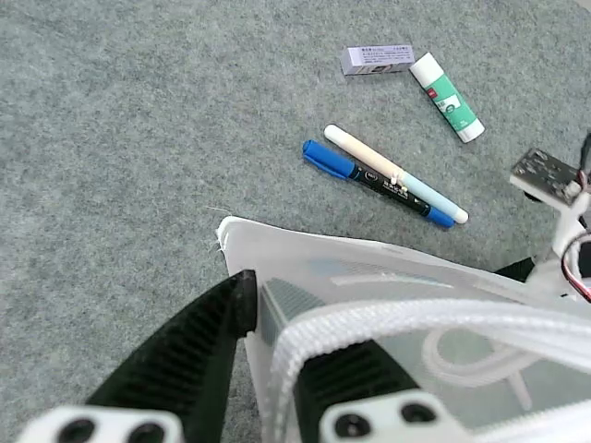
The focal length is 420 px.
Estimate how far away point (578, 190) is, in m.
0.225
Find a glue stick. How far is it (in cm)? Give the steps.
Location: (428, 71)
Edges: (419, 60), (475, 136)
Apparent size = √((475 - 419)² + (136 - 60)²) = 94 px
Actual size ≈ 7.5 cm
Distance = focal length · actual size / apparent size = 420 · 7.5 / 94 = 33.5 cm
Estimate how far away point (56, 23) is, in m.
0.246
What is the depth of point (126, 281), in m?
0.248
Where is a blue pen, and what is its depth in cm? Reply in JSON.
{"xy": [339, 166], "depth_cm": 29.4}
